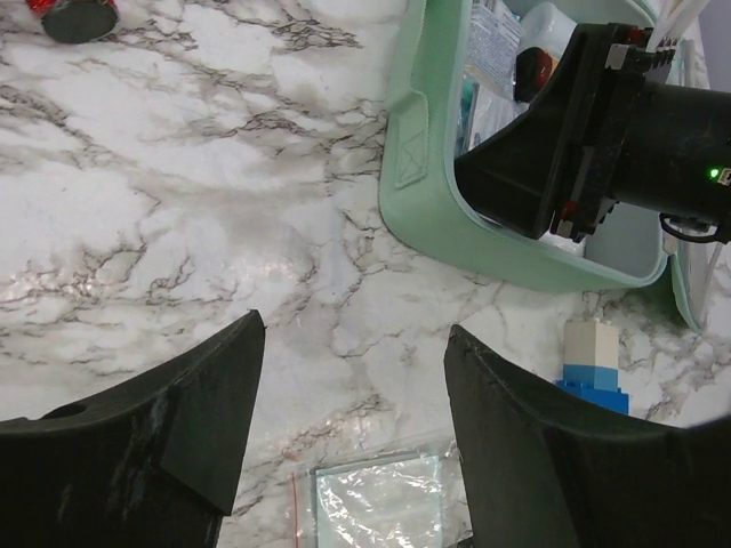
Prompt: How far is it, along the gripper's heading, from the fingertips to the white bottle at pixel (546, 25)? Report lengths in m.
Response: 0.320m

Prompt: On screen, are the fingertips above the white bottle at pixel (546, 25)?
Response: no

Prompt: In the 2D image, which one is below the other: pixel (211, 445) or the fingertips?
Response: pixel (211, 445)

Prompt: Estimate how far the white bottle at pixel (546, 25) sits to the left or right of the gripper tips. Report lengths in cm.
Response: right 15.6cm

